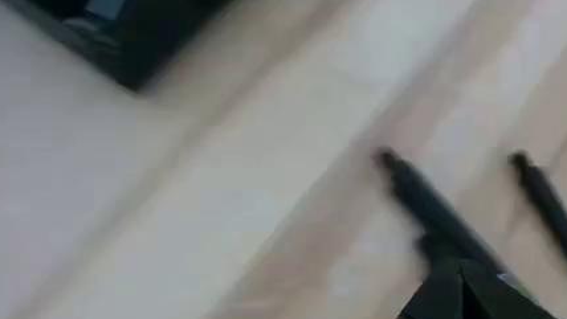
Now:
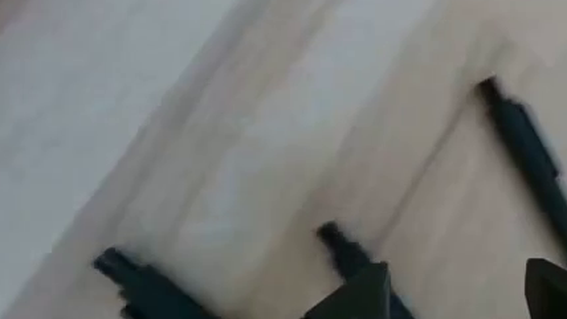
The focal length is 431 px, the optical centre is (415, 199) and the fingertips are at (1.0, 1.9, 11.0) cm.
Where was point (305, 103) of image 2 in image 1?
[501, 77]
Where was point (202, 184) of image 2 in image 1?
[438, 118]
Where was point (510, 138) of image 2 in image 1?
out of view
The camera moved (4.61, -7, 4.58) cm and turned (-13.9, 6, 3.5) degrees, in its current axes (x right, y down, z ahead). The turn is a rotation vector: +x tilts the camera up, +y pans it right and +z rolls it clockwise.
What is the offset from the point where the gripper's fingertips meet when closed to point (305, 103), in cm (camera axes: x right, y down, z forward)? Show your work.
Same point in image 1: (501, 77)
Lens distortion: small
Without the rotation = (501, 77) rotated by (13.9, -6, -3.5) degrees = (450, -48)
Parallax in y = -48 - 103 = -151 px
Pixels from centre = -48 - 199 = -247 px
Depth = (focal length · move down - pixels from centre · move ahead) / parallax = (431 · (-7) - (-247) · 4.58) / (-151) = (-3017 - (-1131.26)) / (-151) = -1885.74 / (-151) = 12.5 cm
Right of the camera = (x - centre x) · depth / focal length = (305 - 415) · 12.5 / 431 = -3.2 cm
Down from the camera = (y - centre y) · depth / focal length = (103 - 199) · 12.5 / 431 = -2.8 cm
Offset = (right, down, depth) - fingertips = (-3.2, -2.8, 12.5) - (1.0, 1.9, 11.0) = (-4.2, -4.7, 1.5) cm
Between the fingers? no
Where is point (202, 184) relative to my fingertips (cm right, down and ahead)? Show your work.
Same point in image 1: (438, 118)
Lens distortion: small
Without the rotation = (438, 118) rotated by (13.9, -6, -3.5) degrees = (384, 2)
Parallax in x = 384 - 202 = 182 px
Pixels from centre = 384 - 415 = -31 px
Depth = (focal length · move right - pixels from centre · move ahead) / parallax = (431 · 4.61 - (-31) · 4.58) / 182 = (1986.91 - (-141.98)) / 182 = 2128.89 / 182 = 11.7 cm
Right of the camera = (x - centre x) · depth / focal length = (202 - 415) · 11.7 / 431 = -5.8 cm
Down from the camera = (y - centre y) · depth / focal length = (184 - 199) · 11.7 / 431 = -0.4 cm
Offset = (right, down, depth) - fingertips = (-5.8, -0.4, 11.7) - (1.0, 1.9, 11.0) = (-6.8, -2.3, 0.7) cm
Between the fingers? no
